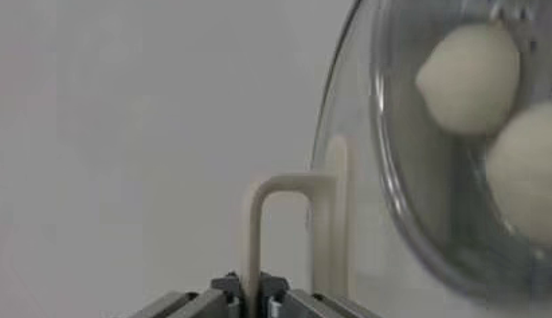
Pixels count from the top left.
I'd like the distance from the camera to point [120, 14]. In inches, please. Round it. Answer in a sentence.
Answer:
The depth at point [120, 14] is 21 inches.
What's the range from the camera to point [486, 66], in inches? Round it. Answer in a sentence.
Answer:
Point [486, 66] lies at roughly 12 inches from the camera.
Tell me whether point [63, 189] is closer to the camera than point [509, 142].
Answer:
No
